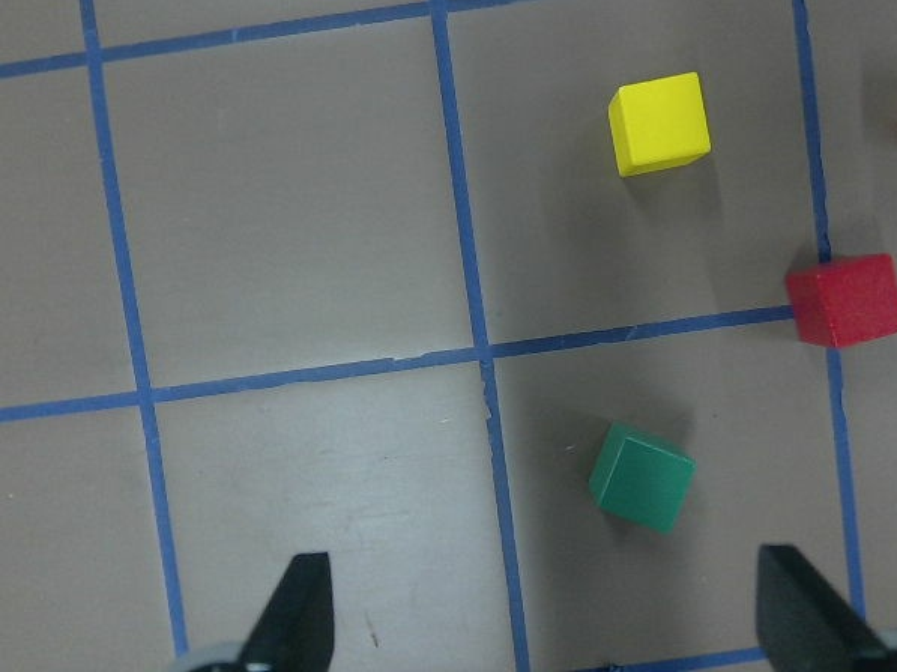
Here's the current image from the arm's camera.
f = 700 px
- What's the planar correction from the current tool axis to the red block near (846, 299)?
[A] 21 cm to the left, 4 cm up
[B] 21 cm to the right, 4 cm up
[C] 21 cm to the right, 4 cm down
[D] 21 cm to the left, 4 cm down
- [B]
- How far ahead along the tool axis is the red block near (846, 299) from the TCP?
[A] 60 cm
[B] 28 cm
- [B]
